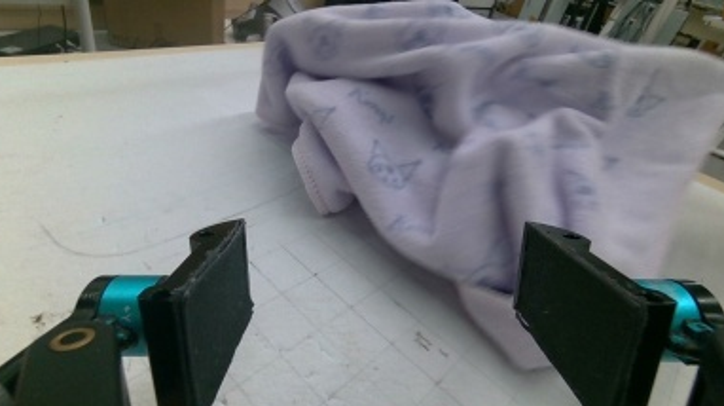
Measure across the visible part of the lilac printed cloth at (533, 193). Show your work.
Actual size ≈ 18.2 cm
Endpoints: (293, 145), (672, 222)
Apparent size = √((672 - 293)² + (222 - 145)²) = 387 px
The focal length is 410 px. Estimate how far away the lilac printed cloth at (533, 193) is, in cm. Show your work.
Depth = focal length × actual size / apparent size = 410 × 18.2 / 387 = 19.3 cm
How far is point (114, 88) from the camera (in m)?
0.303
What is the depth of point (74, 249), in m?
0.176
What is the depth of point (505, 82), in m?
0.206
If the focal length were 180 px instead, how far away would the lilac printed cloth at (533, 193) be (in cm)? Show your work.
Depth = focal length × actual size / apparent size = 180 × 18.2 / 387 = 8.5 cm
